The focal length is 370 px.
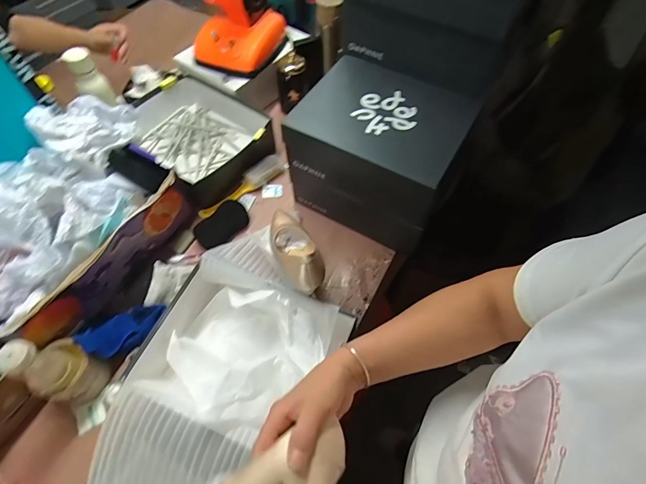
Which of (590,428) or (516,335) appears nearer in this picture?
(590,428)

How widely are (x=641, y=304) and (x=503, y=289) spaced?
0.609 feet

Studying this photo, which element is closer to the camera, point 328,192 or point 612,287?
point 612,287

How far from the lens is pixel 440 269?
1137 millimetres

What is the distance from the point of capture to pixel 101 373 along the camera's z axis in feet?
2.037

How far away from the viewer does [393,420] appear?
126.6cm

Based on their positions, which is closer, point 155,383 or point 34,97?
point 155,383

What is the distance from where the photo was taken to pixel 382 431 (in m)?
1.242

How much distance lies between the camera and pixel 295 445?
13.35 inches

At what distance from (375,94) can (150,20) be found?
88.5cm

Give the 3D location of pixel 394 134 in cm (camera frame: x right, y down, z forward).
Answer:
(12.5, -18.9, 65.1)

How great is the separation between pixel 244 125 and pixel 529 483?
0.920m

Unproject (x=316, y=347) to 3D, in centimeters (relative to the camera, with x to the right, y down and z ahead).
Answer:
(-1.1, 17.4, 61.1)

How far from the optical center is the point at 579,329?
0.258 m

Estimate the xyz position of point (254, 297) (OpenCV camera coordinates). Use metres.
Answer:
(-0.115, 0.093, 0.622)

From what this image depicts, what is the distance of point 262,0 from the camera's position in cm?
85.1

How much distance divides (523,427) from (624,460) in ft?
0.199

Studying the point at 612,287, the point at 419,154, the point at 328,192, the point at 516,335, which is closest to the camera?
the point at 612,287

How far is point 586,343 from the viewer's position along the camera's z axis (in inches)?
9.75

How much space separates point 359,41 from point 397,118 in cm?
21.0

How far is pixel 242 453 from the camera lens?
0.506 meters

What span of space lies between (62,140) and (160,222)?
0.216 m

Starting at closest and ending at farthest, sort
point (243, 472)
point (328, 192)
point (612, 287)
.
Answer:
point (612, 287)
point (243, 472)
point (328, 192)
